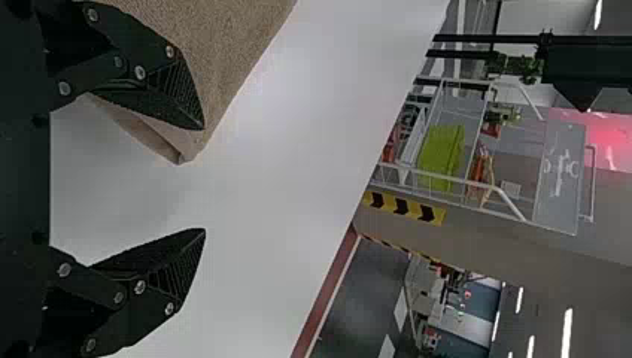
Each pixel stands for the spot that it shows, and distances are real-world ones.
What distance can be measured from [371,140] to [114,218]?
495 mm

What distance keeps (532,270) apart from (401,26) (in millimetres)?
2282

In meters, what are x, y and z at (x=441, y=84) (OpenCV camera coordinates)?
(0.830, -0.640, 2.212)

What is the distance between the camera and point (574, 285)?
215.5 centimetres

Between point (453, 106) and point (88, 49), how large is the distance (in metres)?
2.476

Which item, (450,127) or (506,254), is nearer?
(450,127)

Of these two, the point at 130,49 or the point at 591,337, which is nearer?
the point at 130,49

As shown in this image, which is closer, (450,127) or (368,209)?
(450,127)

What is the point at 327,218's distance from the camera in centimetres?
53.9

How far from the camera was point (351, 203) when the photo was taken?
614 mm

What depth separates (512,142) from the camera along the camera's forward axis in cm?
233.2

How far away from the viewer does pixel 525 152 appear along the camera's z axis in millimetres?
2296

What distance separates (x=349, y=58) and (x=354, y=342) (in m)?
4.250

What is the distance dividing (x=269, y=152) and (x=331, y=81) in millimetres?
156

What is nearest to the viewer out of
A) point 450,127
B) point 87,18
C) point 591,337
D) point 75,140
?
point 87,18

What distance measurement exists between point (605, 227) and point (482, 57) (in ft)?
4.337

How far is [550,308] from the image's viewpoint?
20.862 ft

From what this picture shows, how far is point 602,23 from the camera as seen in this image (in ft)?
15.850

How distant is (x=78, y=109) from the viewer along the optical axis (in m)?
0.187

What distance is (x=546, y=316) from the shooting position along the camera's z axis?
6304 millimetres

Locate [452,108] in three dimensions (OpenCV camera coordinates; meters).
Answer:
(0.937, -0.496, 2.300)

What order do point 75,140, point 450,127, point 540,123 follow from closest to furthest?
point 75,140, point 450,127, point 540,123

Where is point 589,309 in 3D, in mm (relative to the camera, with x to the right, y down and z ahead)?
(1948, 957, 2329)
